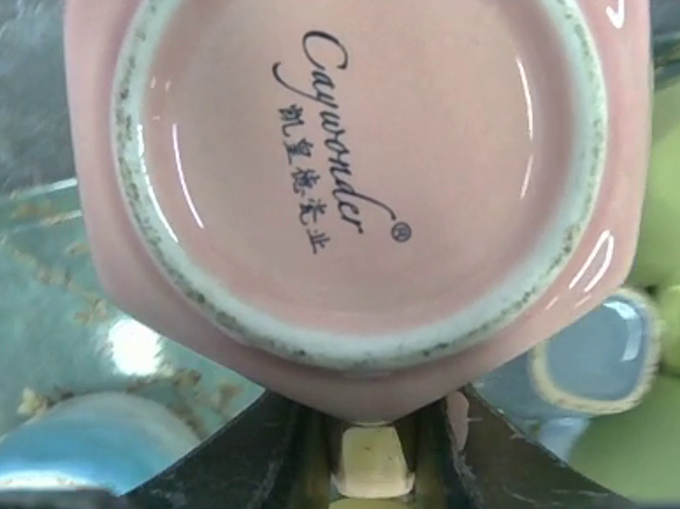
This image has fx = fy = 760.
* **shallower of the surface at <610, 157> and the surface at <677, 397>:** surface at <610, 157>
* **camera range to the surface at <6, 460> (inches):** 9.1
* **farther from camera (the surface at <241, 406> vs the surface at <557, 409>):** surface at <241, 406>
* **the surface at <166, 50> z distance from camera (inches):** 2.8
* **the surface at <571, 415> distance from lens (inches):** 9.6
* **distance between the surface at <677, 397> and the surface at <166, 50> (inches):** 10.0
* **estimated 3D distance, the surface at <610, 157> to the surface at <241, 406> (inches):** 10.2
